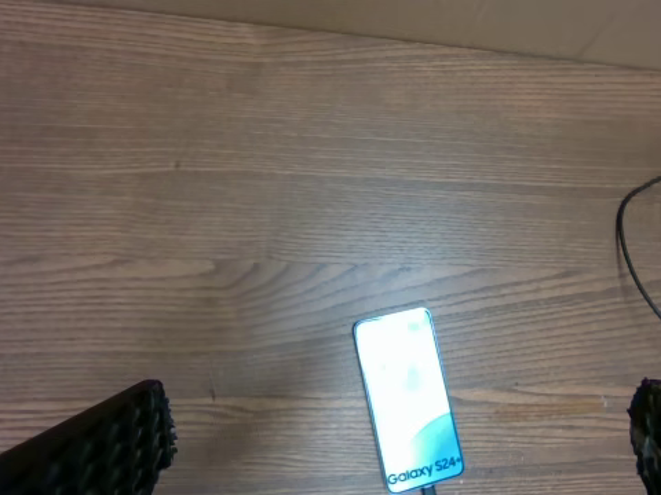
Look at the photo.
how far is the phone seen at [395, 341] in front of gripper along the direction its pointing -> 27.2 cm
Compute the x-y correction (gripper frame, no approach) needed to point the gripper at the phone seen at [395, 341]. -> right 0.9 cm / down 19.4 cm
